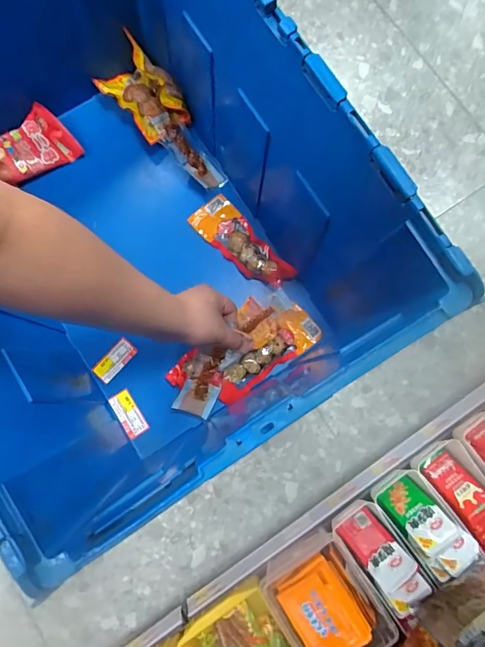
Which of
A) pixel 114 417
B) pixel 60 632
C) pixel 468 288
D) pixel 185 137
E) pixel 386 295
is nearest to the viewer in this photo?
pixel 468 288

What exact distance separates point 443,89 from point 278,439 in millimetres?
1101

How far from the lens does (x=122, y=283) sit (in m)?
0.396

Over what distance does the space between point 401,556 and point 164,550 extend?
1.765 ft

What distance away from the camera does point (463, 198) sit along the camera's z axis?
1.206 meters

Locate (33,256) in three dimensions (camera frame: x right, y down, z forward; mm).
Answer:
(-148, -47, 315)

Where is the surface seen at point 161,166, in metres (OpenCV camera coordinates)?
(-0.126, -0.244, 0.690)

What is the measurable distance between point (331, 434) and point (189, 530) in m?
0.407

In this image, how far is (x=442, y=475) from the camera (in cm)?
86.8

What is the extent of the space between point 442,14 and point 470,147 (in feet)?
1.524

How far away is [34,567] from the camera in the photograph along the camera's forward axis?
0.317 metres

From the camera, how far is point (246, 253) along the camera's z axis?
64.4 centimetres

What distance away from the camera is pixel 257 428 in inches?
13.41

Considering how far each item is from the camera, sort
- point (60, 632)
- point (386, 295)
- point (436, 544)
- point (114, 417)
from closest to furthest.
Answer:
point (386, 295) → point (114, 417) → point (436, 544) → point (60, 632)

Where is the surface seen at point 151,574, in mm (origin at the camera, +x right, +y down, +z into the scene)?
(-210, 574, 1020)

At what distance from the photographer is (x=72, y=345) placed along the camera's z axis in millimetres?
641

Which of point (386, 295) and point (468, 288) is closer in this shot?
point (468, 288)

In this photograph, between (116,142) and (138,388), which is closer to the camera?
(138,388)

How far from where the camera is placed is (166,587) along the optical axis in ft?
3.324

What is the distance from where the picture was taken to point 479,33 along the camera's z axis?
1368 mm

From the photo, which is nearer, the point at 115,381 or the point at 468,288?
the point at 468,288

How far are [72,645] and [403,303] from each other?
3.520 ft

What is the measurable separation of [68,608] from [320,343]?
2.847 ft
